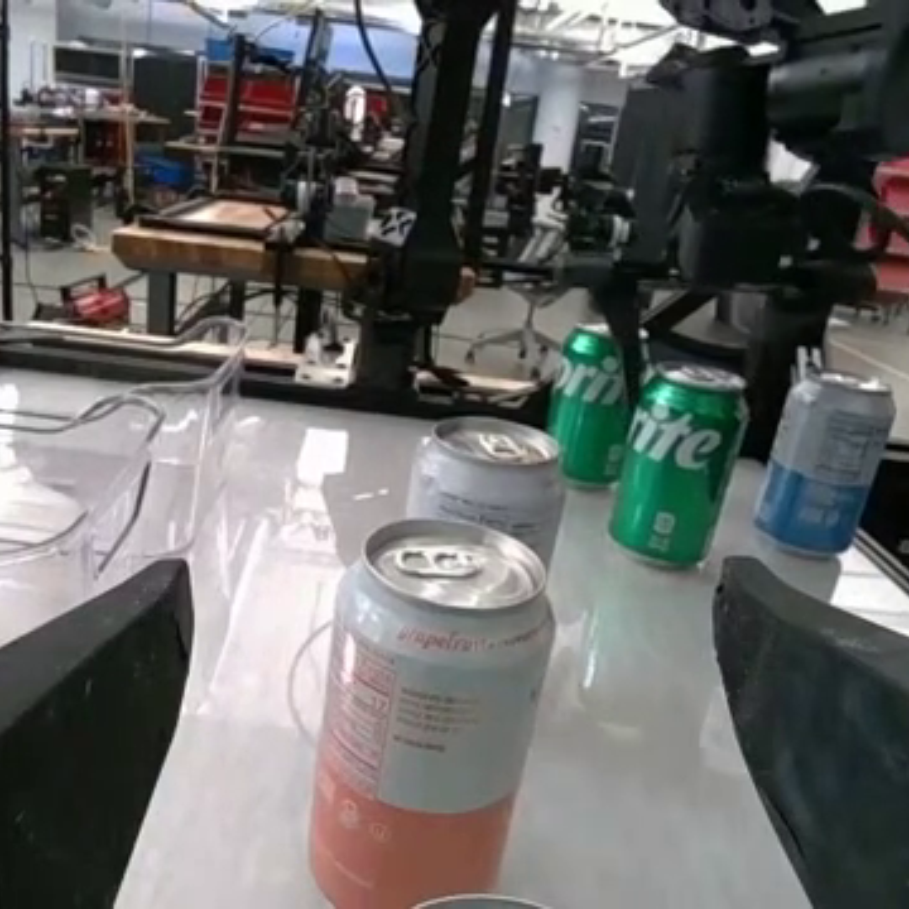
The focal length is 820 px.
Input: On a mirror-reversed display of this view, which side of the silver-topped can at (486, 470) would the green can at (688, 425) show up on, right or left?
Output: left
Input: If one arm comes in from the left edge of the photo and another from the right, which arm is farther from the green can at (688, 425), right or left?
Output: left
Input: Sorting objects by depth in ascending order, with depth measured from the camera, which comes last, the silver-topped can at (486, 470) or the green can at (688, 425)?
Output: the green can
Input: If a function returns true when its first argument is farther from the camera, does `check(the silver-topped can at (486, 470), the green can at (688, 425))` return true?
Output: no
